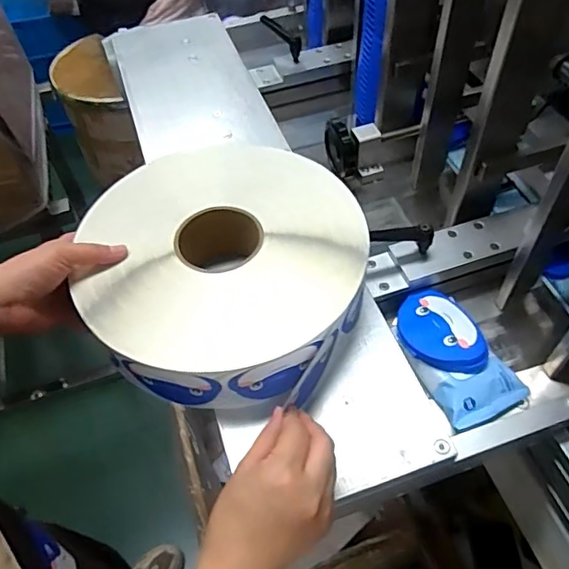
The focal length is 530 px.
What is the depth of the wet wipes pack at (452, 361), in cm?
51.7
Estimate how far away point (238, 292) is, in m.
0.47
